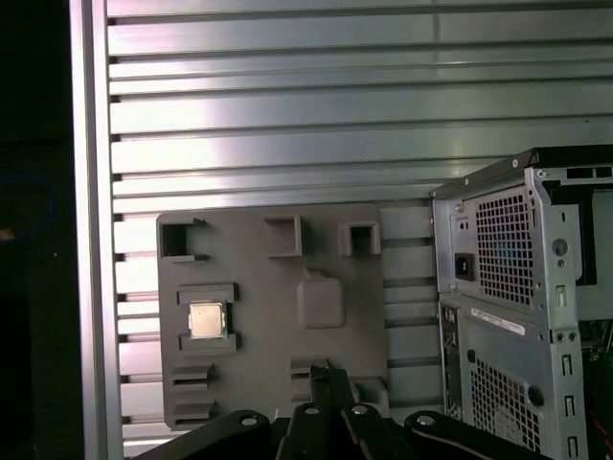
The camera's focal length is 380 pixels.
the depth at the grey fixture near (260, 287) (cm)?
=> Roughly 37 centimetres
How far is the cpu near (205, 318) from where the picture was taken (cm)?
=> Roughly 35 centimetres
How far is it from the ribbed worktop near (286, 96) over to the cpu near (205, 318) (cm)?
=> Roughly 23 centimetres
